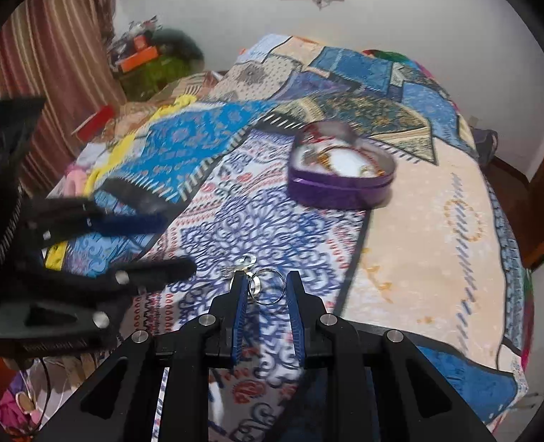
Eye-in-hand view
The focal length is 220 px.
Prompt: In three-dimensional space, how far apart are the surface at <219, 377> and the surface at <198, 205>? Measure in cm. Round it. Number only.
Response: 16

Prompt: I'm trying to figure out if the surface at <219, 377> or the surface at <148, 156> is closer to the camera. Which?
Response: surface at <219, 377>

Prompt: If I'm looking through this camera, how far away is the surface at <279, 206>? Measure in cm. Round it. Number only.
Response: 18

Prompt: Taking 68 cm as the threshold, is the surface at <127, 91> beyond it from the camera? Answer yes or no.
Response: yes

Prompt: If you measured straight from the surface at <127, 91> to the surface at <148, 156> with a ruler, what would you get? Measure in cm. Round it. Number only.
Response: 169

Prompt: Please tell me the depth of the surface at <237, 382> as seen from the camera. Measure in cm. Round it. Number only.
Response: 9

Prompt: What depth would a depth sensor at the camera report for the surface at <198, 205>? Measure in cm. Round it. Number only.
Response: 21

